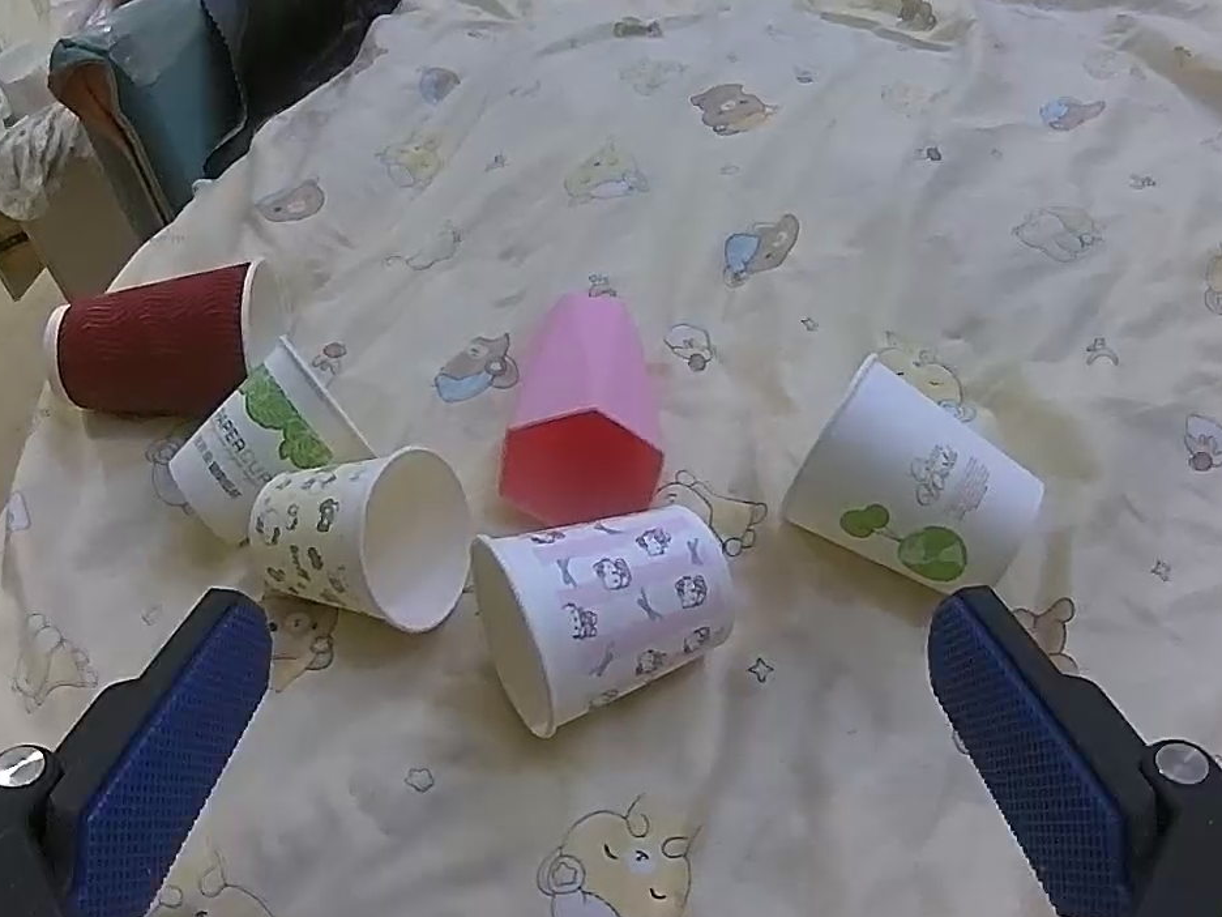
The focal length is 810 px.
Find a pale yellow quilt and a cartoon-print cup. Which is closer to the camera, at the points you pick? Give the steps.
Pale yellow quilt: at (1206, 214), depth ≈ 37.1 cm
Cartoon-print cup: at (590, 609), depth ≈ 23.1 cm
Comparison: 23.1 < 37.1
Closer to the camera: cartoon-print cup
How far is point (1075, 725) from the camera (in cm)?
7.1
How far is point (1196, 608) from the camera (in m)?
0.227
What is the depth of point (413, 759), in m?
0.253
